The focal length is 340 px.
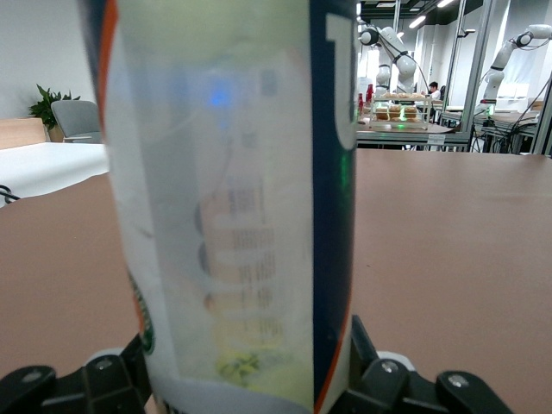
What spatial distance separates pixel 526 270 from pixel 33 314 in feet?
1.589

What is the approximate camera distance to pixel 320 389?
3.56 inches

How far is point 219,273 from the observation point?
0.076m

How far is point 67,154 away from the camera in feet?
3.295

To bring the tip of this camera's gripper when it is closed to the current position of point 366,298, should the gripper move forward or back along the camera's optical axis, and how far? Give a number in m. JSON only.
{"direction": "forward", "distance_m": 0.144}

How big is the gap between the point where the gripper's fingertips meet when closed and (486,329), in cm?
21.0

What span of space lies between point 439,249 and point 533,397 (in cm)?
21.2

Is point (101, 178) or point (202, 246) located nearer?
point (202, 246)

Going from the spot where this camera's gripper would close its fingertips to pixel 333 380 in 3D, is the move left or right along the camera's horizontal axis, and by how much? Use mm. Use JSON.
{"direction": "right", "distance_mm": 26}

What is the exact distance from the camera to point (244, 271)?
0.076 meters

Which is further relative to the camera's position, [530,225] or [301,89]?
[530,225]

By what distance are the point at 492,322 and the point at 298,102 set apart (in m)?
0.295

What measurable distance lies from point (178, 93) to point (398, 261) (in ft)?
1.168

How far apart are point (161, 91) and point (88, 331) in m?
0.262

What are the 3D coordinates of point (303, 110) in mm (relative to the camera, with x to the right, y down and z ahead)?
(5, -21, 70)

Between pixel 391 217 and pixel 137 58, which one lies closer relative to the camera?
pixel 137 58

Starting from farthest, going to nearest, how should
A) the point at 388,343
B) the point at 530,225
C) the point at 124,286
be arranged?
the point at 530,225
the point at 124,286
the point at 388,343

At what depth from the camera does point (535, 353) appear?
24.4cm

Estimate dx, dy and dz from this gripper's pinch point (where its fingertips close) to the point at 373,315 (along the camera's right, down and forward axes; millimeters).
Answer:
(91, 27, 122)

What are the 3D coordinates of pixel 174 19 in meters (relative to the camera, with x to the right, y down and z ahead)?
(-0.020, -0.036, 0.063)

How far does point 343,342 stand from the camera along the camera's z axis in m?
0.096

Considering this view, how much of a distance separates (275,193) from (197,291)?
0.029m

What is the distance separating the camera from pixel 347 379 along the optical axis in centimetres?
10.2

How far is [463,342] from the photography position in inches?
10.02

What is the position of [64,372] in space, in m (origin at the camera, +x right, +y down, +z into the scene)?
(-0.145, 0.109, 0.224)

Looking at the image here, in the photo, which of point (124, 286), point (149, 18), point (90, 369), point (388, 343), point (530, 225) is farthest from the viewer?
point (530, 225)

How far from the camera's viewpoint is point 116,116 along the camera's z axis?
0.072 m
